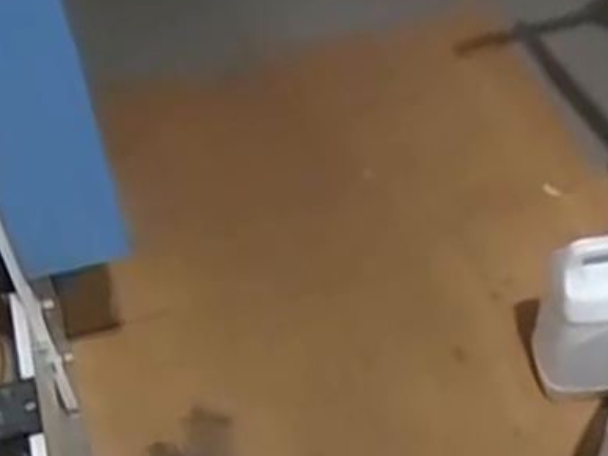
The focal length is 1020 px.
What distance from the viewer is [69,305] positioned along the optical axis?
1.565 metres

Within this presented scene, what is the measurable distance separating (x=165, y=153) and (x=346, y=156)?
0.305 meters

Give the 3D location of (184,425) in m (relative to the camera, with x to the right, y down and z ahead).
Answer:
(-0.178, 0.296, 1.519)

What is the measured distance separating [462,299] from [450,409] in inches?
8.12

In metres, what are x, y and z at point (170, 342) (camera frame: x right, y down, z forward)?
(-0.206, 0.178, 1.586)

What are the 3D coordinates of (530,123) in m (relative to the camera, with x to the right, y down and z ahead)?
(0.410, -0.188, 1.830)

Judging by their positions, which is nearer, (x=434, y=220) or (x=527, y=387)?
(x=527, y=387)

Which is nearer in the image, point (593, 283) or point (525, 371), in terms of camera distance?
point (593, 283)

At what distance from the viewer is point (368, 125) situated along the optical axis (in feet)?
5.520

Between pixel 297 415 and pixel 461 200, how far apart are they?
0.479 meters

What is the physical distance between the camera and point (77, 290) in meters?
1.555

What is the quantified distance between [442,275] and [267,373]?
32.5 centimetres

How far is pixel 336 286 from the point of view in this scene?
61.39 inches

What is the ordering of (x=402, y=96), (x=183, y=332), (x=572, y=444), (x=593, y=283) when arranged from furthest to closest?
1. (x=402, y=96)
2. (x=183, y=332)
3. (x=572, y=444)
4. (x=593, y=283)

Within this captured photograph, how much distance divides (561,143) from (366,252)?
1.470 ft

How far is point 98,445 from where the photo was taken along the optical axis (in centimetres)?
143.0

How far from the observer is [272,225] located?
63.51 inches

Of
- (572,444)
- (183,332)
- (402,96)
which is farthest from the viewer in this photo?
(402,96)

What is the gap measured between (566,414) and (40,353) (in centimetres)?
75.2

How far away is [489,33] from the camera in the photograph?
6.704ft

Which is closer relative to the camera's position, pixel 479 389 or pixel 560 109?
pixel 479 389

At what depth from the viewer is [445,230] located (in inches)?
65.68

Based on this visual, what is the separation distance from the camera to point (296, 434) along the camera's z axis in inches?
57.34
